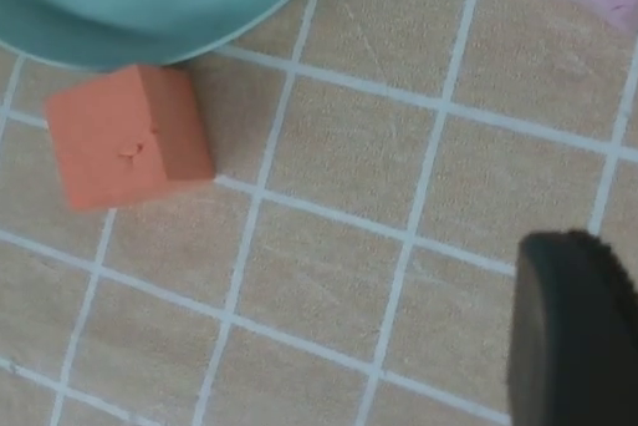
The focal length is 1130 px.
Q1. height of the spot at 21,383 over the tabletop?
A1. Measured up from the tabletop, the spot at 21,383 is at 0.0cm.

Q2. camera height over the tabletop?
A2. The lens's height over the tabletop is 32.9cm.

